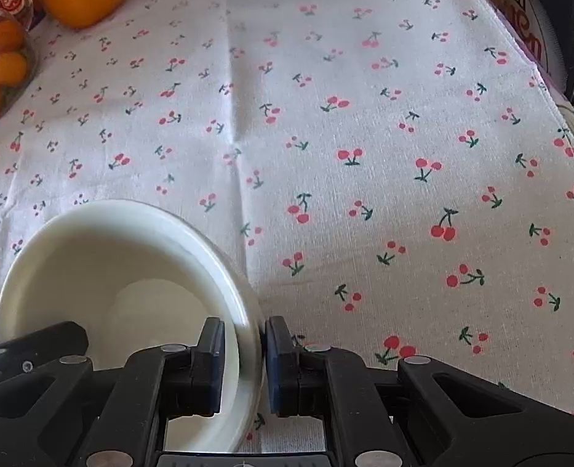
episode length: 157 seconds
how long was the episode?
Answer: the episode was 157 seconds long.
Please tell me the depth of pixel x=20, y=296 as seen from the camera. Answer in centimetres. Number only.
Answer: 14.8
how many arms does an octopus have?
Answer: an octopus has eight arms.
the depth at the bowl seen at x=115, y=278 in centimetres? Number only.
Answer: 16.6
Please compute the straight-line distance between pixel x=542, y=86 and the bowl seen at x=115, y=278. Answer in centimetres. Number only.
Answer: 25.0
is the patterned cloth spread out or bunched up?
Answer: spread out
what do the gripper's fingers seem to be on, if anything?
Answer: the black fingers look to be on either side of the rim of a white bowl.
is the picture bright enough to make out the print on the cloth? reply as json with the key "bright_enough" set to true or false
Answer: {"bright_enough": true}
